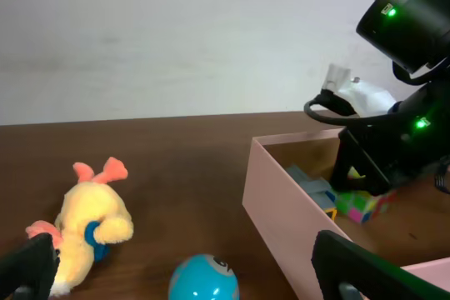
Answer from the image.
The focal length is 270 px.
how far sideways is the plush from the tool tip
I need it in centimeters.

left by 9.4cm

Please say if the ball is on the left or right of the tool.

right

Suppose you drive the end effector forward by 4.5cm. Would you still come up short of the ball? Yes or no?

yes

